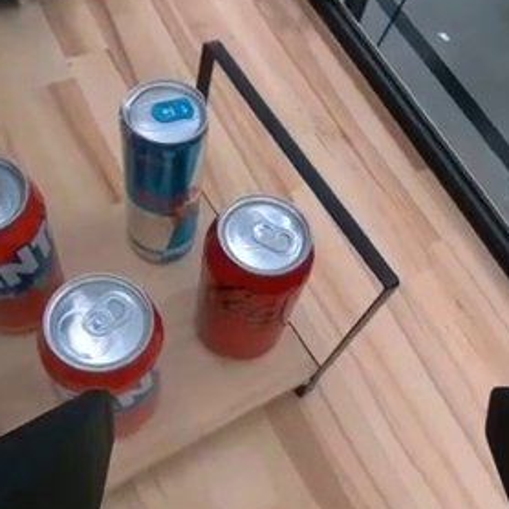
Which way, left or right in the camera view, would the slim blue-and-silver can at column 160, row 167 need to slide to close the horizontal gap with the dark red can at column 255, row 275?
Right

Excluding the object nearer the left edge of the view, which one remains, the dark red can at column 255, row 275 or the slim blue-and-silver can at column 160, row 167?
The dark red can

